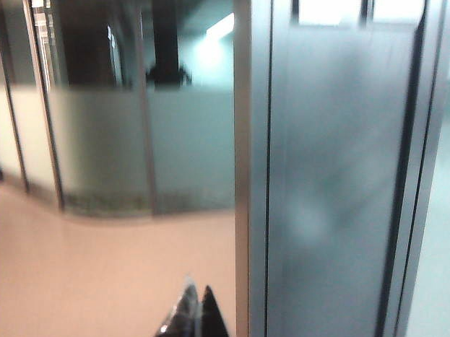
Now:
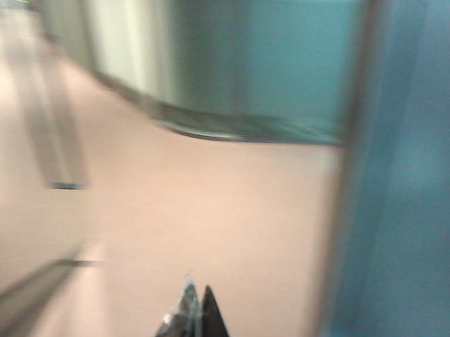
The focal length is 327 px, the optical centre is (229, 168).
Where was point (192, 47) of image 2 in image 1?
[97, 137]
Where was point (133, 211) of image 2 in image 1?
[43, 322]
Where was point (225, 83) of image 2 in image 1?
[135, 166]
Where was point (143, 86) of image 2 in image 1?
[45, 179]
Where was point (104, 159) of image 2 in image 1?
[2, 266]
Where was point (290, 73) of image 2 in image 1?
[197, 151]
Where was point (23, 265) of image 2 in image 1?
out of view
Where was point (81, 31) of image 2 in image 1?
out of view
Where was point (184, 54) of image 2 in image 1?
[89, 143]
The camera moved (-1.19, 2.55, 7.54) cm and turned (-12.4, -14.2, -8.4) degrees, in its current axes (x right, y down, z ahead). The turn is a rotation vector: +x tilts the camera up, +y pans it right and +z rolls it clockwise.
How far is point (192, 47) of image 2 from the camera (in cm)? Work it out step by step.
Same point in image 1: (97, 137)
Lens distortion: small
With the camera's turn undone = (97, 137) rotated by (12.4, 14.2, 8.4) degrees = (191, 54)
Shift in y = 54 − 47 = 7 px, too small to triangulate
Depth ≈ 278.5 cm
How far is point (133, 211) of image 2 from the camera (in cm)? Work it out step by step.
Same point in image 1: (43, 322)
Lens distortion: small
With the camera's turn undone = (43, 322) rotated by (12.4, 14.2, 8.4) degrees = (134, 213)
Shift in y = 213 − 211 = 2 px, too small to triangulate
Depth ≈ 204.8 cm
